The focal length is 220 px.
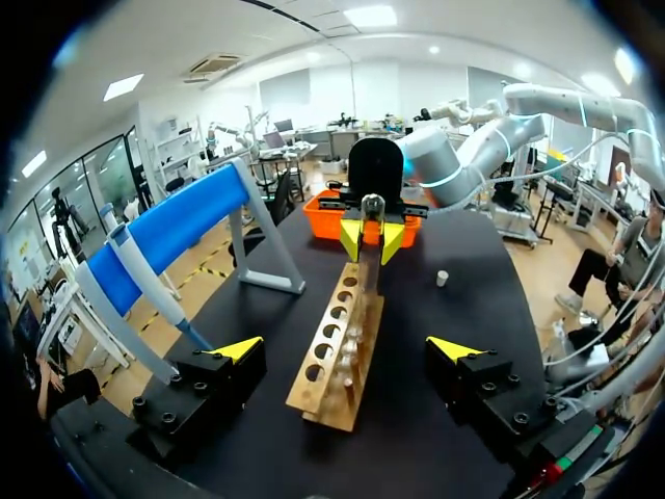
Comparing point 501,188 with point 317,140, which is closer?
point 501,188

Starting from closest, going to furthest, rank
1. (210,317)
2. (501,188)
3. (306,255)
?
(210,317)
(306,255)
(501,188)

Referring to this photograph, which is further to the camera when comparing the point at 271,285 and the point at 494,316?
the point at 271,285

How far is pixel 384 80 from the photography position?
356.5 cm

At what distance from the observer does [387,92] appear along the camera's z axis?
3.729m

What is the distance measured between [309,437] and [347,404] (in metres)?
0.072

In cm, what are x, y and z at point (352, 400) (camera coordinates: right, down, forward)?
(1.2, 18.0, 24.3)

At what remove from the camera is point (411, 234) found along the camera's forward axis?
50.2 centimetres

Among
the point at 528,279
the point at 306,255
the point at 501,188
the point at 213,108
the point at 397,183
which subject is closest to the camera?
the point at 397,183

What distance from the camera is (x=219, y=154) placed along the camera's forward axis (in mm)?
3858

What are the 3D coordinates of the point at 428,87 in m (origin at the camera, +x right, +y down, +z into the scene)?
(1.835, -3.710, 3.396)

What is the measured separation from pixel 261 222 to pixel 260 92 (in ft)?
21.044

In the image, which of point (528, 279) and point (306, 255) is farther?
point (528, 279)

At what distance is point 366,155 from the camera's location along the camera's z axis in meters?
0.245

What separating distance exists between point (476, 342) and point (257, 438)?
373 mm

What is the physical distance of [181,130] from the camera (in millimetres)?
2966

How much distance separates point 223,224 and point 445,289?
2.817m

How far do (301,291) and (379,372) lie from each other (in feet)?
0.728

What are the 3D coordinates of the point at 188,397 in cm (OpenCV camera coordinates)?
(-5.0, 4.4, 4.8)

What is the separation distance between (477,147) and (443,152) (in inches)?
4.33

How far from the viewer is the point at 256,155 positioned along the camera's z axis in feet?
8.141

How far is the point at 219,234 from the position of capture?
2.338m

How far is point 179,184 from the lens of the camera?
2.342 m
